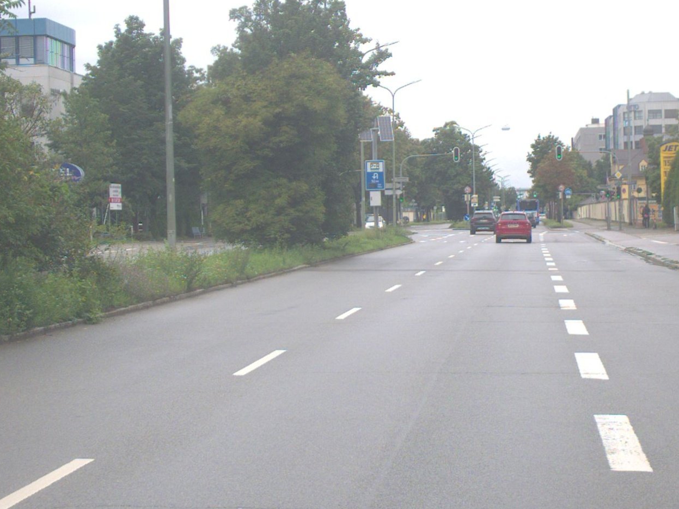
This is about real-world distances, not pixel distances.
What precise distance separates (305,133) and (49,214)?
30166mm

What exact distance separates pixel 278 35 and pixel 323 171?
15.3 ft

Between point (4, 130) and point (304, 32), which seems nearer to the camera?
point (4, 130)

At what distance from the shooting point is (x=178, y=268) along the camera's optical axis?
32.3m

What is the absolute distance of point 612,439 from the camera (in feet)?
40.6

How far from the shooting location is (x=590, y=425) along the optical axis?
1321 cm

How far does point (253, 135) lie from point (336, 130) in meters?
2.38

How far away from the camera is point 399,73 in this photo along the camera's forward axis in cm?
6064

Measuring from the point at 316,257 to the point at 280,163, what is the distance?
185 inches

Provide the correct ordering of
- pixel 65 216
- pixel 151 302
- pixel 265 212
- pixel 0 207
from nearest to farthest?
pixel 0 207 → pixel 65 216 → pixel 151 302 → pixel 265 212

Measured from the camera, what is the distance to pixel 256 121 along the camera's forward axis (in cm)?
5226

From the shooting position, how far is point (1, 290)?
21383mm

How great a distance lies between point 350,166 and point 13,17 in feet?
126

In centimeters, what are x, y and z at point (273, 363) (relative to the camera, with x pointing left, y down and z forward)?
(65, 108, 1846)

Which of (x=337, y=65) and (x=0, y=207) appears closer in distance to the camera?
(x=0, y=207)

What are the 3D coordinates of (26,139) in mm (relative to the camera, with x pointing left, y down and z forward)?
(3703, -1359, 22055)

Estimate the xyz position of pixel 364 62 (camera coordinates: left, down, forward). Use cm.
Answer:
(-72, -564, 5530)

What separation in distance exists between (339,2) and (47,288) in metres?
34.3

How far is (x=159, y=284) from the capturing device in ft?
94.2

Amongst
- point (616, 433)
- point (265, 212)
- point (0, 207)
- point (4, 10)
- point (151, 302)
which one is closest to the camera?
point (616, 433)

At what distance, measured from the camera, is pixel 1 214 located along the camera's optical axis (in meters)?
21.8

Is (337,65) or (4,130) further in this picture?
(337,65)

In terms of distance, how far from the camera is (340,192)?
53117 mm
